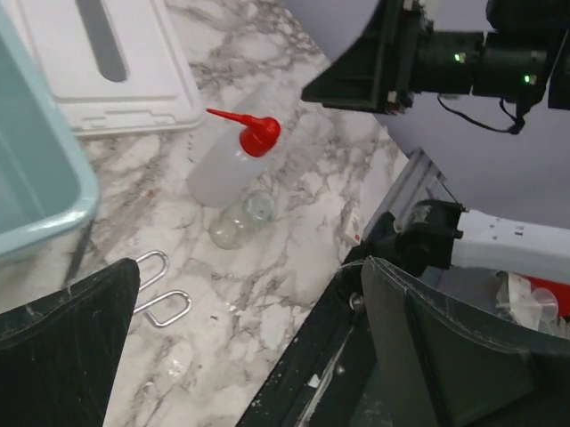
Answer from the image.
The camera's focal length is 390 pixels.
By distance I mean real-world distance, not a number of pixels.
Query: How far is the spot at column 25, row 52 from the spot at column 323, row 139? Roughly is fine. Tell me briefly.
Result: Just about 18 inches.
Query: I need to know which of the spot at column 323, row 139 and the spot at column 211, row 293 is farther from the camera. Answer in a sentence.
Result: The spot at column 323, row 139 sits farther back.
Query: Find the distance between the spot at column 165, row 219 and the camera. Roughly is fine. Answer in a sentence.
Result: It's about 17 inches away.
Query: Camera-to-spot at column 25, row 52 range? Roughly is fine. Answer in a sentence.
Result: I'd estimate 10 inches.
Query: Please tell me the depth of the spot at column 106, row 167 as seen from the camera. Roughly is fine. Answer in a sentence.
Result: The spot at column 106, row 167 sits about 16 inches away.
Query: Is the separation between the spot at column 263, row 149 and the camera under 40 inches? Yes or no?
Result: yes
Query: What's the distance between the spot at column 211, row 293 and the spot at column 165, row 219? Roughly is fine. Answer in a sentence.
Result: They're about 4 inches apart.
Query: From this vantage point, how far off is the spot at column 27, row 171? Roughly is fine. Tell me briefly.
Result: Close to 12 inches.
